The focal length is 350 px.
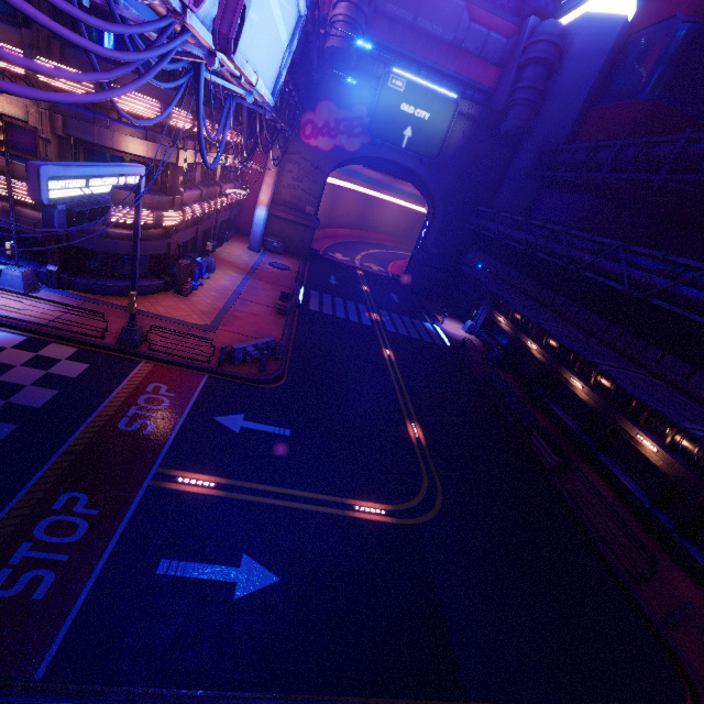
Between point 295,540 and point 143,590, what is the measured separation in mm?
3748

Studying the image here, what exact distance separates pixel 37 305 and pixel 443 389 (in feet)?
68.8

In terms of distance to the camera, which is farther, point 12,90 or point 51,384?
point 51,384

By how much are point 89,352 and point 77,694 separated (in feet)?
38.5

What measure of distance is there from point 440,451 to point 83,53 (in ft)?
71.2

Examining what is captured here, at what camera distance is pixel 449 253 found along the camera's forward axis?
40.0 metres

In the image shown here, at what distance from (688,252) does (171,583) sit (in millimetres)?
38269

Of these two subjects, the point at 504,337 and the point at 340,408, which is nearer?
the point at 340,408

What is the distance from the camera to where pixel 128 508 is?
30.8 feet

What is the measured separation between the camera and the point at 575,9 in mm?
32625

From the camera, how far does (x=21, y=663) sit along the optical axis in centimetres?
638

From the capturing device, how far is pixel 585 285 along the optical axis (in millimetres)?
23594

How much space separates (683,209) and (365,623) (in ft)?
127

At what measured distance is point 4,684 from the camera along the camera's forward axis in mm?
6109

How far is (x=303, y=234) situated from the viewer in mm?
37500

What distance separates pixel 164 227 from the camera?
1881cm

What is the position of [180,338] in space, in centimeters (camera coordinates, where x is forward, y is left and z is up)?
(1702, 827, 66)

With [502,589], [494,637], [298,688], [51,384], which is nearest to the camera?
[298,688]

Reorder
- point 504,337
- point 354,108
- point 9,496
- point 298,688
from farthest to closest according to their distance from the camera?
1. point 354,108
2. point 504,337
3. point 9,496
4. point 298,688

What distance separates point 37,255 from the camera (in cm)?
1744

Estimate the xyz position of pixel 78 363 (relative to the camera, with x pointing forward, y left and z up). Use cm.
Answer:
(1359, 1055, -45)

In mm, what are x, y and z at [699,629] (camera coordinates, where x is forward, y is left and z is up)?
(11562, -11400, -9124)
